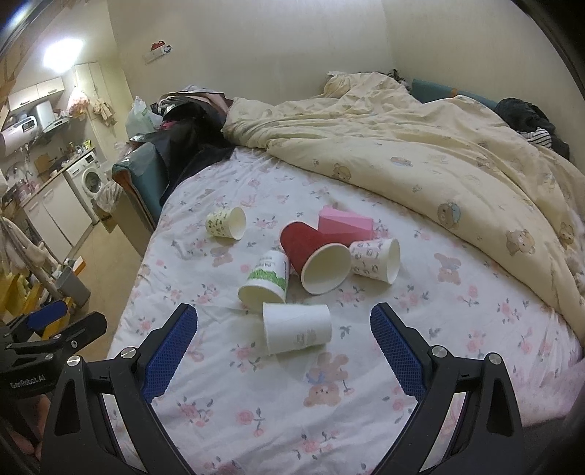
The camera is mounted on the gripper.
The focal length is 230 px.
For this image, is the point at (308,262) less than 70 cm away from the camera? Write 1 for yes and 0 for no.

1

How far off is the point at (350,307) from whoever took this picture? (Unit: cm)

31.6 cm

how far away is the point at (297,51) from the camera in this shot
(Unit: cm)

115.8 cm

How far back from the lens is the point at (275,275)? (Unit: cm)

31.8 cm

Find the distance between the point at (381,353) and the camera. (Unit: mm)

248 mm

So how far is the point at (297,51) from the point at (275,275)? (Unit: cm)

163.5 cm

